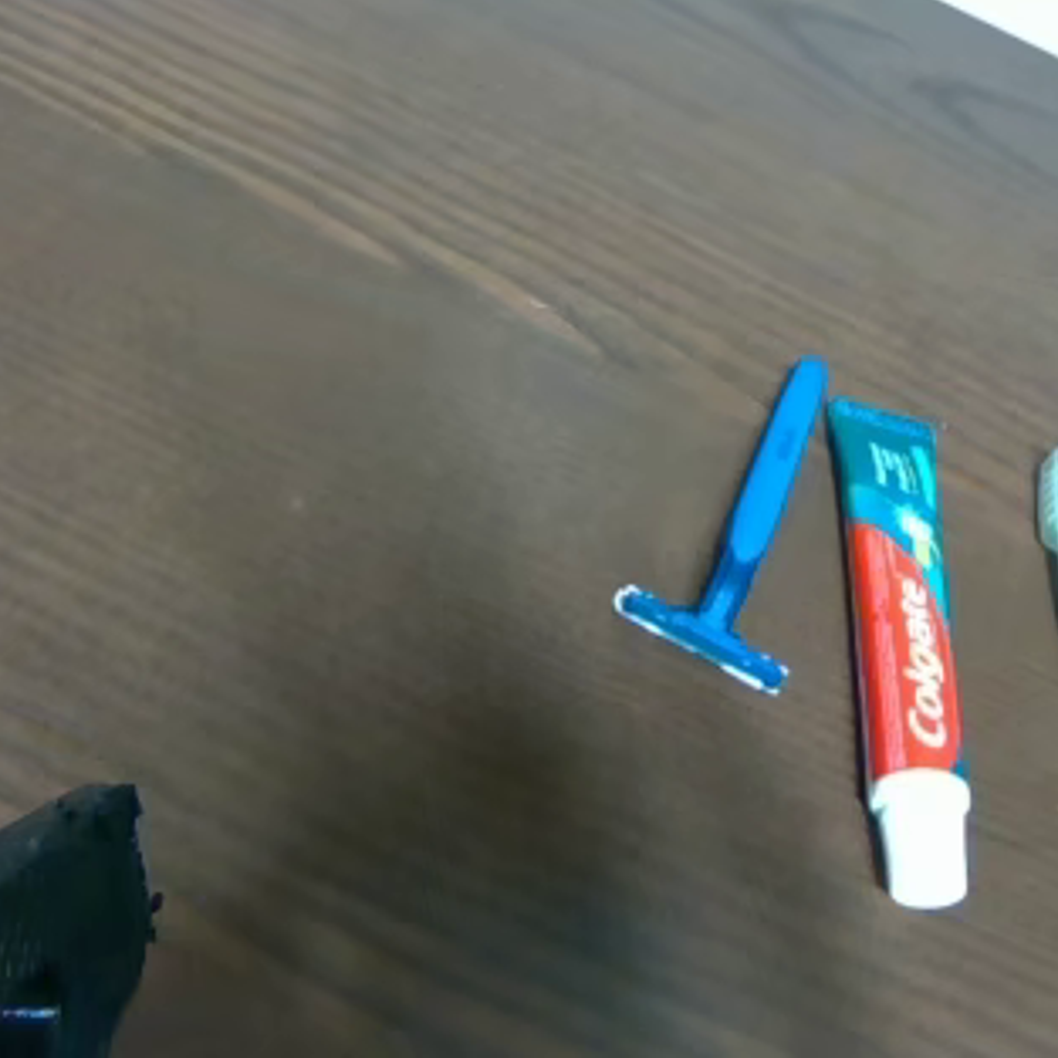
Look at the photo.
In photo terms, if a rope tied to the toothpaste tube is pulled rightwards, does the toothpaste tube move away from the centre or toward the centre?
away from the centre
Sorting the image centre and the toothpaste tube by x ascending, which comes first, the centre or the object?
the centre
